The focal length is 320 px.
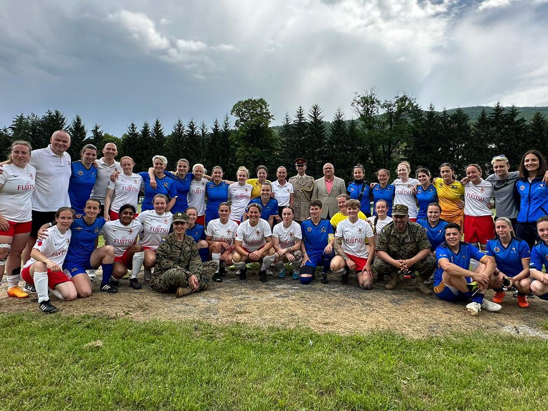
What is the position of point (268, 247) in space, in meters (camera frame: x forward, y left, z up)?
(6.40, 0.10, -0.81)

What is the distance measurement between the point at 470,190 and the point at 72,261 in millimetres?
7142

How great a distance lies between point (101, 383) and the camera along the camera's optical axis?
270 cm

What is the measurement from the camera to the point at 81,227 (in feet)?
17.7

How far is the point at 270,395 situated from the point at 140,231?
4441mm

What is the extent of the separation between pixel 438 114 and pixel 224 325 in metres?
44.0

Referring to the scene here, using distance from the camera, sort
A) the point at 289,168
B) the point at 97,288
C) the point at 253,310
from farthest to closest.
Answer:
1. the point at 289,168
2. the point at 97,288
3. the point at 253,310

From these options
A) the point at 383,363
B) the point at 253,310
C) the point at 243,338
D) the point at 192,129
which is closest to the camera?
the point at 383,363

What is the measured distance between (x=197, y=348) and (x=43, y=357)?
4.43ft

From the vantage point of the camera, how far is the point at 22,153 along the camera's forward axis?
15.3ft

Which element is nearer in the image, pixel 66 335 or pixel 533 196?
pixel 66 335

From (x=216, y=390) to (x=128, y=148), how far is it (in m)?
47.4

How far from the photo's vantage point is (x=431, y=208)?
18.3 ft

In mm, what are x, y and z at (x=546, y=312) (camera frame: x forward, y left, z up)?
(4444, -3849, -1512)

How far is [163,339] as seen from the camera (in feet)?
11.5

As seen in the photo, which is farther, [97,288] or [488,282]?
[97,288]

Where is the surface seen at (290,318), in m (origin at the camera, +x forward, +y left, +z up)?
(4.23, -0.22, -1.46)

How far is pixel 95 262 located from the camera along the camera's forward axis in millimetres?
5580

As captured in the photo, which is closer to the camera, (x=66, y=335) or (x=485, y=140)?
(x=66, y=335)

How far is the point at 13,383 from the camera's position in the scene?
106 inches

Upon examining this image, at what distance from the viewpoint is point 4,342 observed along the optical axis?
11.2 feet

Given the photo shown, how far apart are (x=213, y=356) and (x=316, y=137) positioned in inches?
1431

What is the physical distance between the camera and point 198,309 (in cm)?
461
